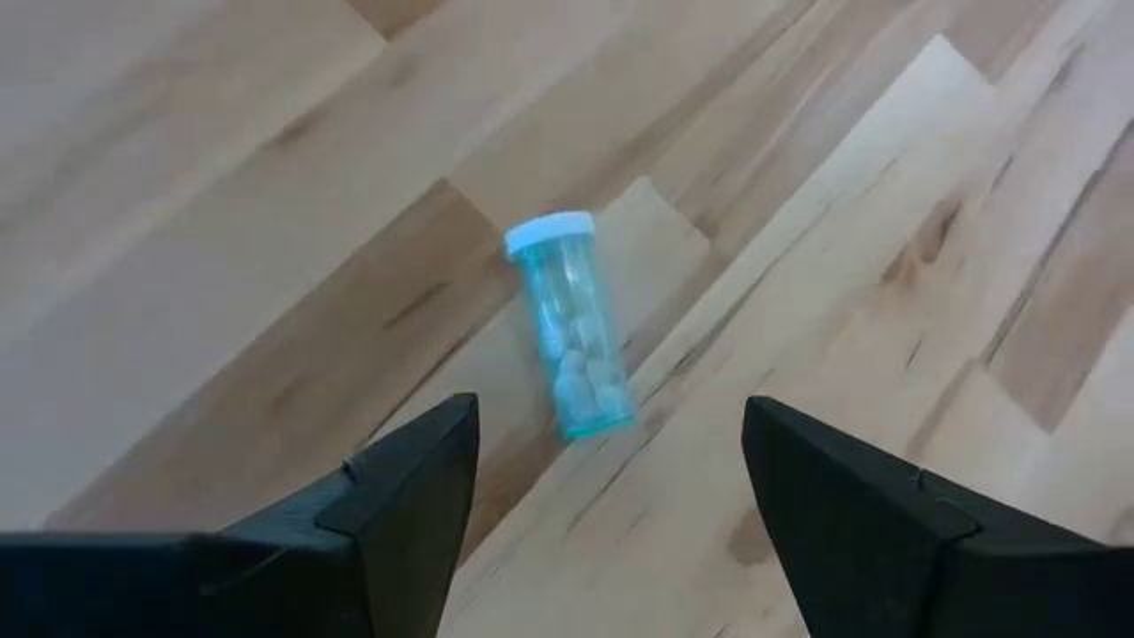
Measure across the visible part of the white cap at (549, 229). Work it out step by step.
Physical size ≈ 2.6 cm
Opposite edges: (506, 243), (590, 217)
Size in the image = √((590 - 506)² + (243 - 217)²) = 88 px
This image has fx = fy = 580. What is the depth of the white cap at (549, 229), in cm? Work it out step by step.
Distance = focal length · physical size / size in the image = 580 · 2.6 / 88 = 17.1 cm
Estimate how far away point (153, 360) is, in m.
0.162
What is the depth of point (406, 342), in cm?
17.5
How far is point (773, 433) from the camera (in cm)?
9.3
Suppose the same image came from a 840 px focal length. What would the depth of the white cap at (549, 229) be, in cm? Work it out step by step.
Distance = focal length · physical size / size in the image = 840 · 2.6 / 88 = 24.8 cm
